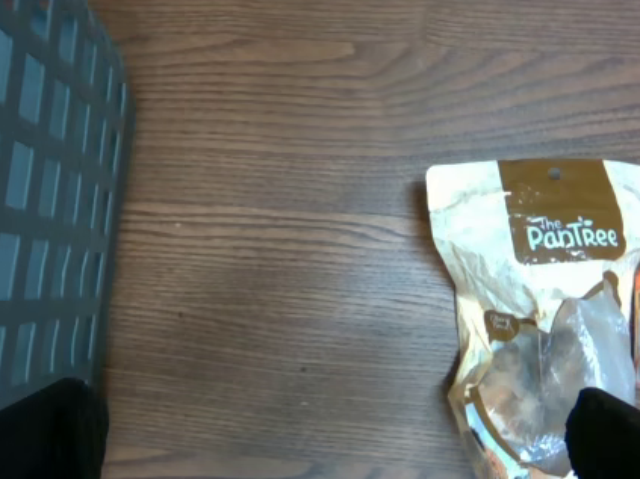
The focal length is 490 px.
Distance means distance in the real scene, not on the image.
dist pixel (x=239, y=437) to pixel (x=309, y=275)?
Around 11.4 cm, point to point.
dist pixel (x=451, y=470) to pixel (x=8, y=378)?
Around 25.3 cm, point to point.
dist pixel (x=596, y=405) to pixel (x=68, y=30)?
Around 25.7 cm, point to point.
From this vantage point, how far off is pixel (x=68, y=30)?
Looks like 23.2 cm.
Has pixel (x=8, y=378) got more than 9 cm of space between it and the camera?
Yep
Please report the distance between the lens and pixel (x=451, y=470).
I'd estimate 31.0 cm.
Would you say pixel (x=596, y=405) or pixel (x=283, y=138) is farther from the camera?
pixel (x=283, y=138)
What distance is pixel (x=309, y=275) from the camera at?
I'd say 32.8 cm.
